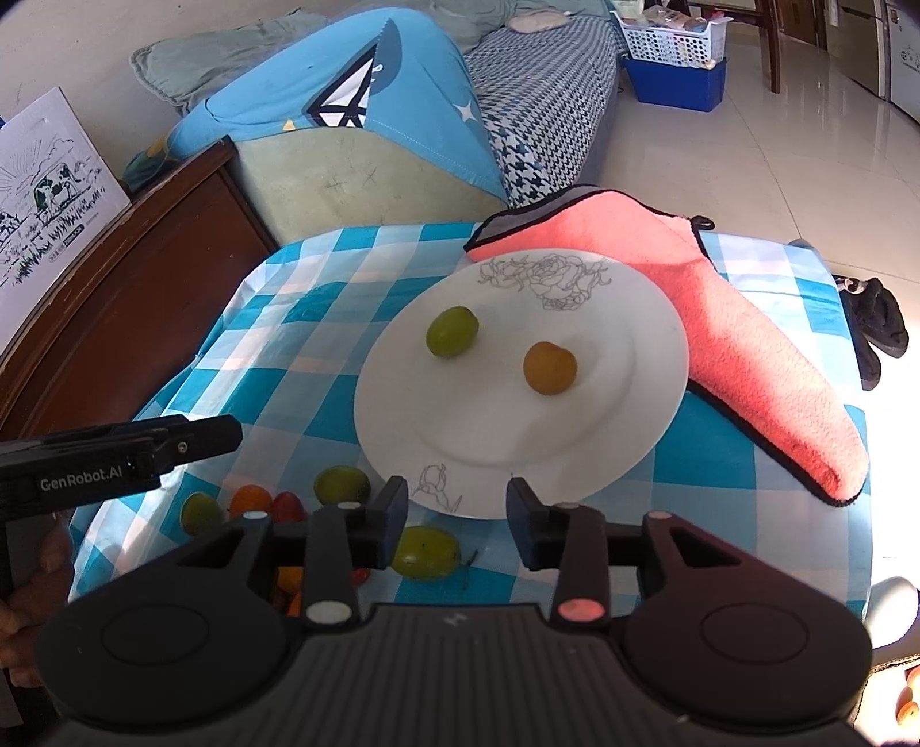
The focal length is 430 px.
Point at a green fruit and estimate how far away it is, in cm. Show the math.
Position in the image: (452, 332)
Edge pixels: (431, 352), (473, 313)
Span in the image = √((473 − 431)² + (352 − 313)²) = 57 px
True span ≈ 3.7 cm
Depth = focal length × true span / span in the image = 430 × 3.7 / 57 = 27.9 cm
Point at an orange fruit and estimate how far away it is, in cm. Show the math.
Position in the image: (548, 368)
Edge pixels: (524, 359), (575, 381)
Span in the image = √((575 − 524)² + (381 − 359)²) = 56 px
True span ≈ 3.1 cm
Depth = focal length × true span / span in the image = 430 × 3.1 / 56 = 23.8 cm
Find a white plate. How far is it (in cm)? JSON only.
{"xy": [604, 436], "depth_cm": 20.1}
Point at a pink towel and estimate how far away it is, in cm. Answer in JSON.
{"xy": [747, 344], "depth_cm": 18.7}
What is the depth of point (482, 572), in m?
0.192
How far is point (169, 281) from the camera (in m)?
0.391
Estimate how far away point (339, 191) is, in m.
0.434
